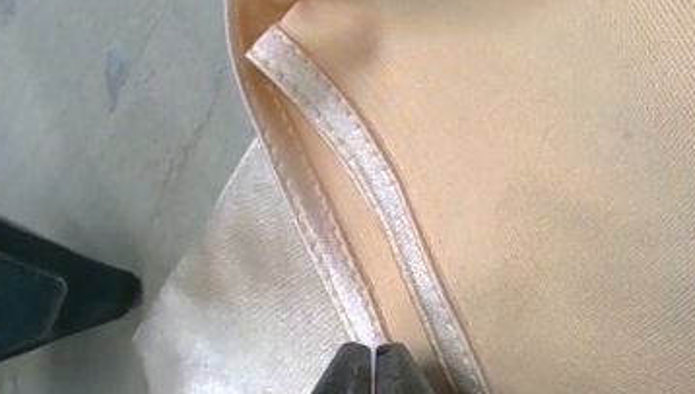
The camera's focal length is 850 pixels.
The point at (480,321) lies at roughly 13.5 centimeters from the camera.
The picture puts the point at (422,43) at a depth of 14.4 centimeters.
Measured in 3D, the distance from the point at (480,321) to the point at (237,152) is 9.0 centimeters.
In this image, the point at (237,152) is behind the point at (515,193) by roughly 7.5 centimeters.
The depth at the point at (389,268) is 15.2 centimeters.
